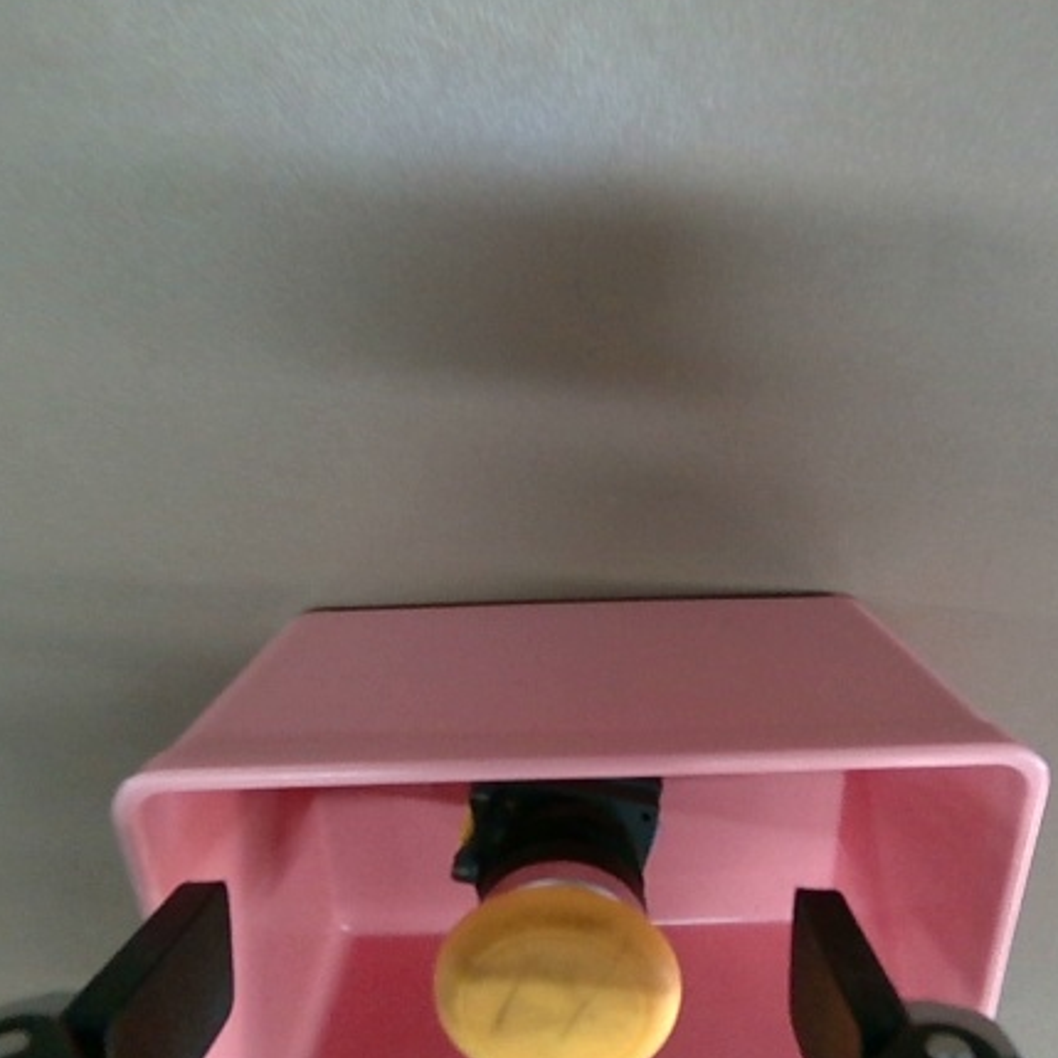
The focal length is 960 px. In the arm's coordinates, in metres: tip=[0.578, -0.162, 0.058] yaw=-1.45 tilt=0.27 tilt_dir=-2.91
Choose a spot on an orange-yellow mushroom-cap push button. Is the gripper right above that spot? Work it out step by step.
Orange-yellow mushroom-cap push button: at (556, 997)
Going straight down, the gripper lands at: (520, 911)
Gap right in the image ≈ 0.006 m
Gap up in the image ≈ 0.001 m
Image right, in the arm's axes = (cos(yaw), sin(yaw)) = (cos(-1.45), sin(-1.45)) = (0.121, -0.993)
Image up, in the arm's axes = (-sin(yaw), cos(yaw)) = (0.993, 0.121)
Move = gap right * image right + gap up * image up = 0.006 * (0.121, -0.993) + 0.001 * (0.993, 0.121) = (0.002, -0.006) m
Goal = tip + move = (0.578, -0.162) + (0.002, -0.006) = (0.580, -0.168) m
Length of the move = sqrt(0.002^2 + (-0.006)^2) = 0.006 m
Lined up (within 0.02 m)? 0.006 < 0.02, so yes
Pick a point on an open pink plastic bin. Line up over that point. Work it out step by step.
Open pink plastic bin: at (578, 709)
Going straight down, the gripper lands at: (520, 911)
Gap right in the image ≈ 0.011 m
Gap up in the image ≈ 0.034 m
Image right, in the arm's axes = (cos(yaw), sin(yaw)) = (cos(-1.45), sin(-1.45)) = (0.121, -0.993)
Image up, in the arm's axes = (-sin(yaw), cos(yaw)) = (0.993, 0.121)
Move = gap right * image right + gap up * image up = 0.011 * (0.121, -0.993) + 0.034 * (0.993, 0.121) = (0.035, -0.007) m
Goal = tip + move = (0.578, -0.162) + (0.035, -0.007) = (0.613, -0.169) m
Length of the move = sqrt(0.035^2 + (-0.007)^2) = 0.036 m
Lined up before the move (within 0.02 m)? 0.036 >= 0.02, so no
